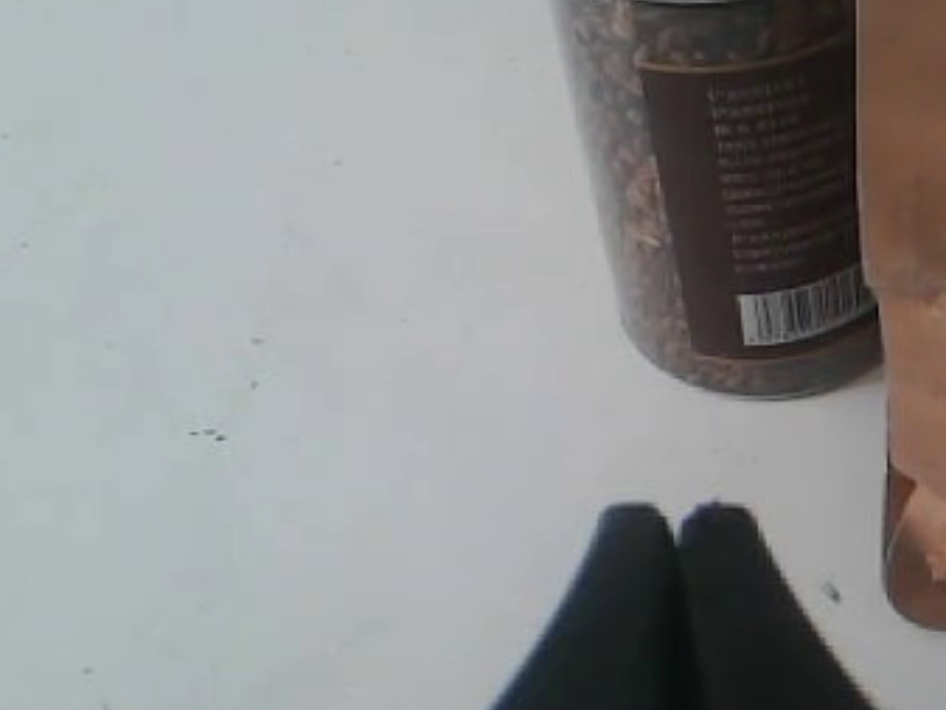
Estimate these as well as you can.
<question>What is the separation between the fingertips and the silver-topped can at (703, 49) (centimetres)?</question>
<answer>13.5</answer>
